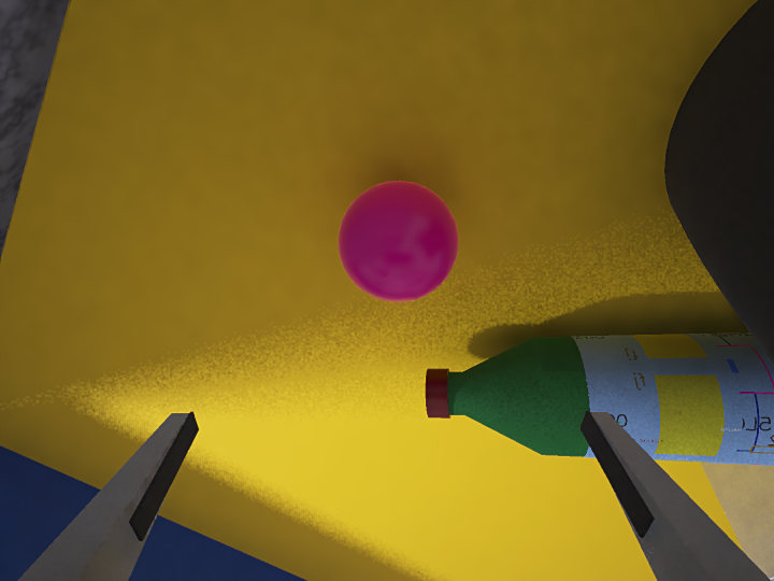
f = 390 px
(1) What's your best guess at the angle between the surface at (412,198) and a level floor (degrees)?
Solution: 76
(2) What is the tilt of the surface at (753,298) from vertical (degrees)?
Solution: 2
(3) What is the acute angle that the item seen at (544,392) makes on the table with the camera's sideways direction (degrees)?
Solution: 10
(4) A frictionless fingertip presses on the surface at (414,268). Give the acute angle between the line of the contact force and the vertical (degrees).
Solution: 23
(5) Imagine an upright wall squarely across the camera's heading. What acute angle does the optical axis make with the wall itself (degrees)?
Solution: 39
